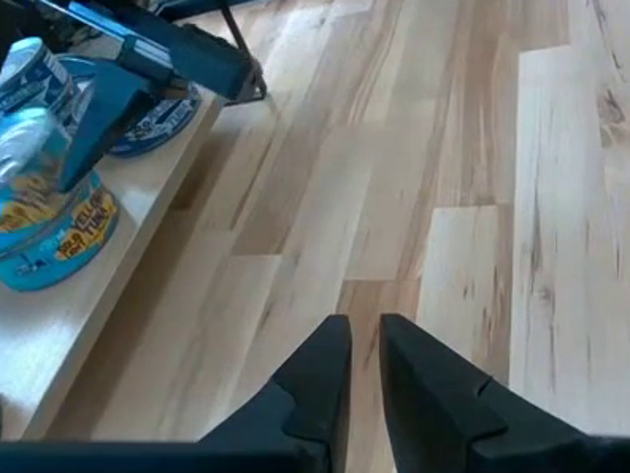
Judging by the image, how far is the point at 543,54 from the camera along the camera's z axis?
0.35m

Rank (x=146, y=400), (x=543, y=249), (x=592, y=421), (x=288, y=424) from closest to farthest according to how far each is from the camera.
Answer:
(x=288, y=424)
(x=592, y=421)
(x=543, y=249)
(x=146, y=400)

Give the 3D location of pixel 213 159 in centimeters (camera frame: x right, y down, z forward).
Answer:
(-8.0, -6.1, 41.1)

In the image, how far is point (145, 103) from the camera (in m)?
0.25

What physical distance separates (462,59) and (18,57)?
33.2 cm

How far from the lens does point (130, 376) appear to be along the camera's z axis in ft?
0.96

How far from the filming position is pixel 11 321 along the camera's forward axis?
29.0cm

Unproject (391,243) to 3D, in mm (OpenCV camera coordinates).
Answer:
(43, 4, 287)

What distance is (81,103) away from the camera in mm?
402

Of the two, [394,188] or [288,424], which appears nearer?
[288,424]

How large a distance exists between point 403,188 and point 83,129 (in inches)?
7.03

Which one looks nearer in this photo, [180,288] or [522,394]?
[522,394]

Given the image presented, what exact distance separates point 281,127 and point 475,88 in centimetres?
14.7

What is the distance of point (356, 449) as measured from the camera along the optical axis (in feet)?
0.72

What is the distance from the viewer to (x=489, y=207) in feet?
0.92

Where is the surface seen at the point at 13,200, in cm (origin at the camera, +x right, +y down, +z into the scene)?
(-15.3, -1.8, 26.3)

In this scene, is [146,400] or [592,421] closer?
[592,421]

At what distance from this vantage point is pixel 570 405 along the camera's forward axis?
199 mm

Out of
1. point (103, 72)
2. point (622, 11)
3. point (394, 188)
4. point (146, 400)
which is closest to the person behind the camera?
point (103, 72)

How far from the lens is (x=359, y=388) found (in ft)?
0.78

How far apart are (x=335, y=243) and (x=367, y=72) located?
0.583 feet

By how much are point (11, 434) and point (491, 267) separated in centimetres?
24.0

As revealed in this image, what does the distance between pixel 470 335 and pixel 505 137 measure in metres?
0.14
